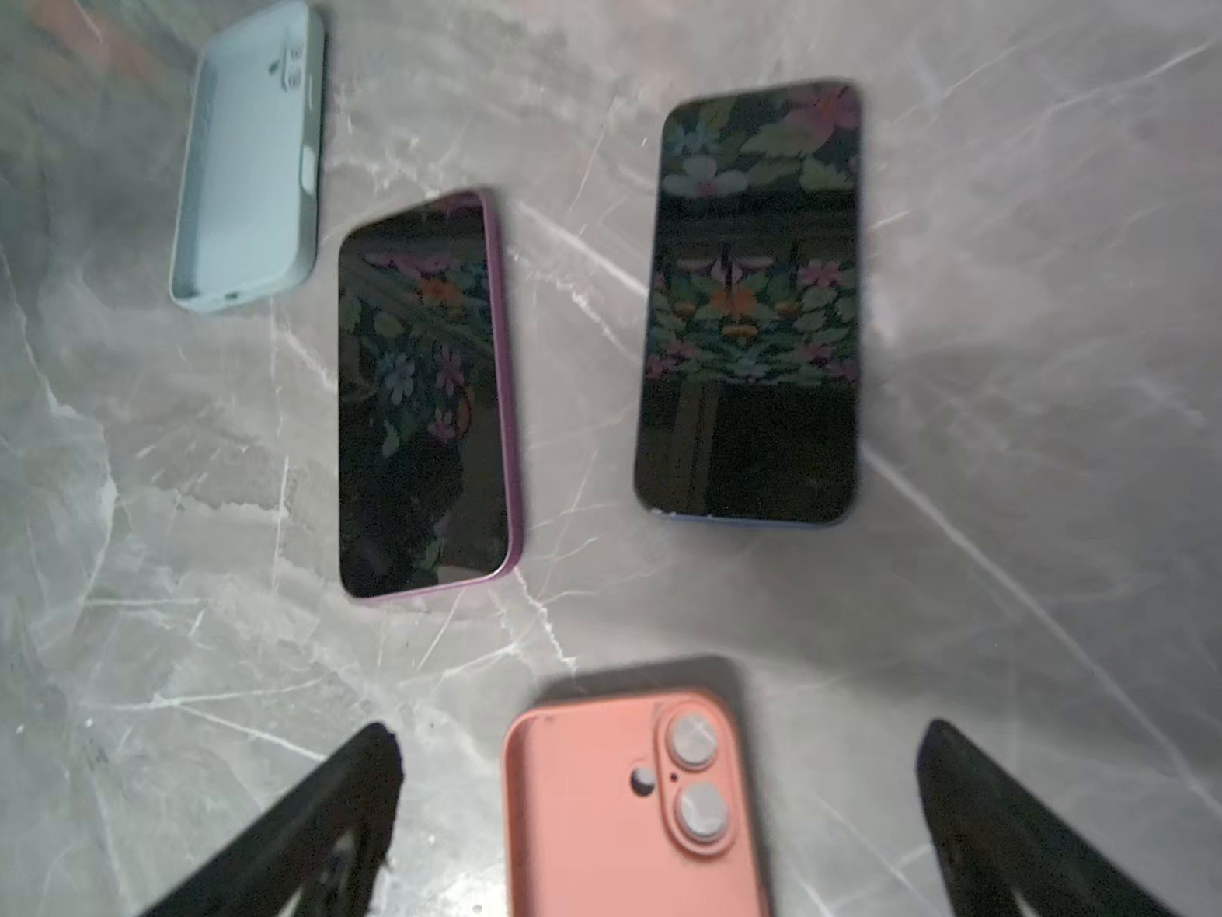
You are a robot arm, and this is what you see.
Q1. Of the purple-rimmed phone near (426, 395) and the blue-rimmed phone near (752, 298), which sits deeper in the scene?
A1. the purple-rimmed phone

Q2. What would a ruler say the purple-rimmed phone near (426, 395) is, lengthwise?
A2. ~14.7cm

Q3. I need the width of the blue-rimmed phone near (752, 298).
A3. ~6.9cm

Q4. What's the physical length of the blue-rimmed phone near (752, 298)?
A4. ~14.5cm

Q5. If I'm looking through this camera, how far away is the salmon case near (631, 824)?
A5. ~15.4cm

